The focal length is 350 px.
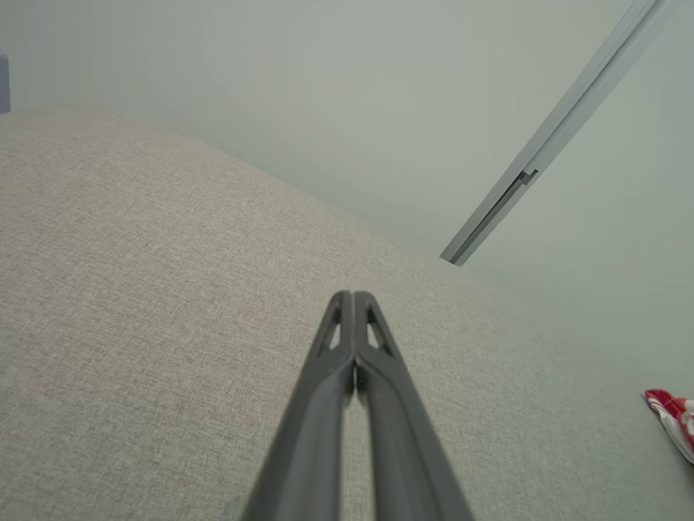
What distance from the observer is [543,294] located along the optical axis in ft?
2.813

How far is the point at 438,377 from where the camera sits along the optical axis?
0.926ft

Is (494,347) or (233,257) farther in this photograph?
(494,347)

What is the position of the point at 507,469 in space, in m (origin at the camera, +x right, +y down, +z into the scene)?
(0.117, 0.152, 0.242)

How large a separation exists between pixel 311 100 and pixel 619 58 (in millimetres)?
543

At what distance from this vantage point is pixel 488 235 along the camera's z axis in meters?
0.790

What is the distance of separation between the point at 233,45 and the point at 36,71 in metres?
0.393

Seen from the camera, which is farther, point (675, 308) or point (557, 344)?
point (675, 308)

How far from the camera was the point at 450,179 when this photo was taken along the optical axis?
723 millimetres

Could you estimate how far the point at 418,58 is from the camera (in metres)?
0.614

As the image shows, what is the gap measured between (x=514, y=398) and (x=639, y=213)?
2.219ft

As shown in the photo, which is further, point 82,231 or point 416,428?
point 82,231

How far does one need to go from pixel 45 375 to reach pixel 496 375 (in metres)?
0.325

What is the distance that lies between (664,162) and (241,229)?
0.818 metres

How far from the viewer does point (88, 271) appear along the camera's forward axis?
22.4cm

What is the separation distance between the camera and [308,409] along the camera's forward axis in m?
0.065

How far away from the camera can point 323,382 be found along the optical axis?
7.1cm

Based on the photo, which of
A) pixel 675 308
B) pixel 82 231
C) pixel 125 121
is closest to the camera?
pixel 82 231

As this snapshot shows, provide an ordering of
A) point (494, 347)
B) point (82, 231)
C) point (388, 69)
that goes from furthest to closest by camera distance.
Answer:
point (388, 69) → point (494, 347) → point (82, 231)

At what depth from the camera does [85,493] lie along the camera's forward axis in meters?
0.145

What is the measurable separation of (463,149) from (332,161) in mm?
259

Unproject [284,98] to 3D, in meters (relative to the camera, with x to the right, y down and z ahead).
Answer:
(-0.113, -0.297, 0.668)

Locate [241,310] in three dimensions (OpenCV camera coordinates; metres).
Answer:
(-0.073, 0.035, 0.249)
